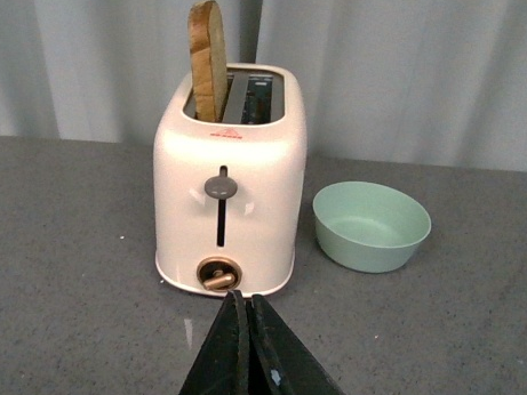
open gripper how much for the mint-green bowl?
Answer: 0.114 metres
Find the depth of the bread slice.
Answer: 0.384 metres
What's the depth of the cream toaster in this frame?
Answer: 0.358 metres
